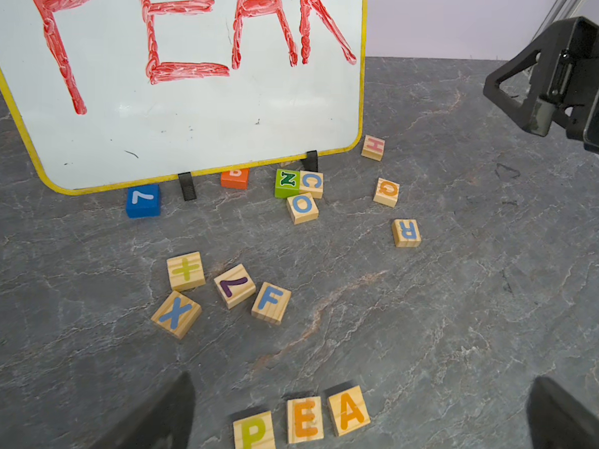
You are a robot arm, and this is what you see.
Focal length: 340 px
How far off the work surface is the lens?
About 344 millimetres.
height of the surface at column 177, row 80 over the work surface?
About 104 millimetres.
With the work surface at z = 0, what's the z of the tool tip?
About 240 millimetres.
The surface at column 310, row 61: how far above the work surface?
About 118 millimetres.
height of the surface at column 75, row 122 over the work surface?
About 75 millimetres.
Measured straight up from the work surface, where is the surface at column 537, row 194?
About 0 millimetres.
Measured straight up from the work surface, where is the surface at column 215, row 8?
About 160 millimetres.
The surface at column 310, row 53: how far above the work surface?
About 125 millimetres.
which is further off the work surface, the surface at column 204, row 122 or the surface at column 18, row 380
The surface at column 204, row 122.
